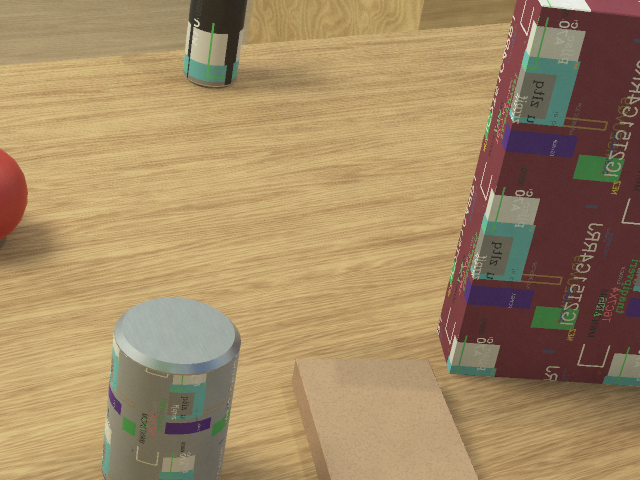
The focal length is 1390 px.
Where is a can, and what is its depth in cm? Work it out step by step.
Location: (170, 391)
Edge pixels: (109, 385), (232, 397)
Size in the image = sqrt((232 - 109)**2 + (397 - 385)**2) = 124 px
Actual size ~ 7.2 cm
Depth = focal length * actual size / size in the image = 1390 * 7.2 / 124 = 80.7 cm
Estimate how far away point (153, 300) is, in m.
0.83
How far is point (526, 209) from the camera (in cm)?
93.3
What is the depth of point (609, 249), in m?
0.96
